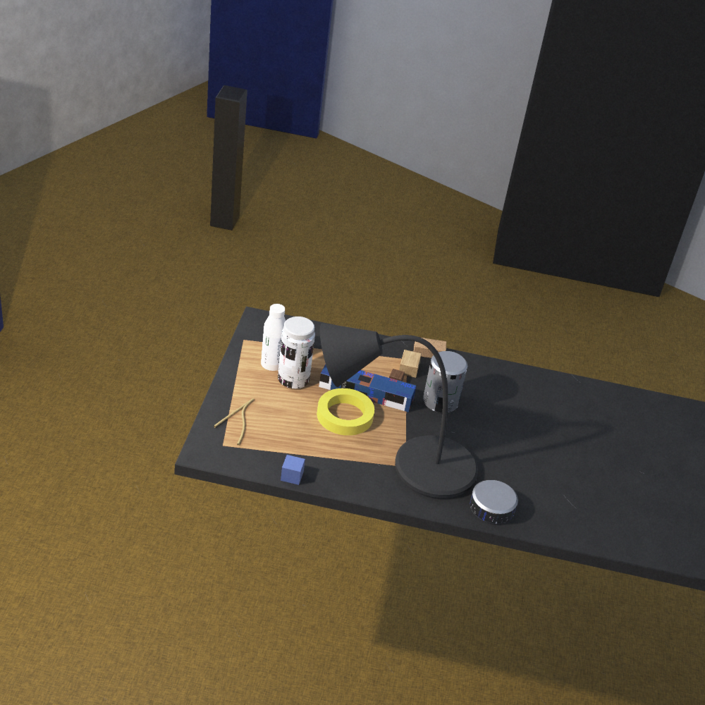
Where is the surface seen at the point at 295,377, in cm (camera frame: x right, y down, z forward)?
(-11.6, 5.0, 222.9)

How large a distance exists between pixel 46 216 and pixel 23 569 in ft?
5.587

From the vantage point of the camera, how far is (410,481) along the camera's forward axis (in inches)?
81.37

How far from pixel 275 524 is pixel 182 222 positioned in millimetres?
1565

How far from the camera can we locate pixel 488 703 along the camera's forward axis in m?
2.756

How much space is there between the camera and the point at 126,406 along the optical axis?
3.432 meters

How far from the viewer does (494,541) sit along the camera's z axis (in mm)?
2023

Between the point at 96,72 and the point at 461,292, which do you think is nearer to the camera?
the point at 461,292

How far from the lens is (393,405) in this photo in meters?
2.242

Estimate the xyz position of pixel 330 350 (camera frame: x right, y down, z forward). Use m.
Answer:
(-0.037, -0.004, 1.888)

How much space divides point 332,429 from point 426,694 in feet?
3.090

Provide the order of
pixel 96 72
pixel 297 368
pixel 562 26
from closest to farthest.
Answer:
pixel 297 368 < pixel 562 26 < pixel 96 72

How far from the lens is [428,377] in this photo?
7.310 feet

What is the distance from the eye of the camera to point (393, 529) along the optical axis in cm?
316.6

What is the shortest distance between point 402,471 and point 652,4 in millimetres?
2201

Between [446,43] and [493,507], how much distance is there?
9.229 feet

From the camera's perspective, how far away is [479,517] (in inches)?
79.90

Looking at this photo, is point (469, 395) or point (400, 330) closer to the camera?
point (469, 395)

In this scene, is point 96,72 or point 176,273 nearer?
point 176,273

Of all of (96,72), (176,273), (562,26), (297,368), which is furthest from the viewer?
(96,72)

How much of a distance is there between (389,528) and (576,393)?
0.988 m

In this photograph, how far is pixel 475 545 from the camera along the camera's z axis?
10.356ft

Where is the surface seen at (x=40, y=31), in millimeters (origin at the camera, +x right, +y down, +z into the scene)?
(-1187, -1222, 4213)
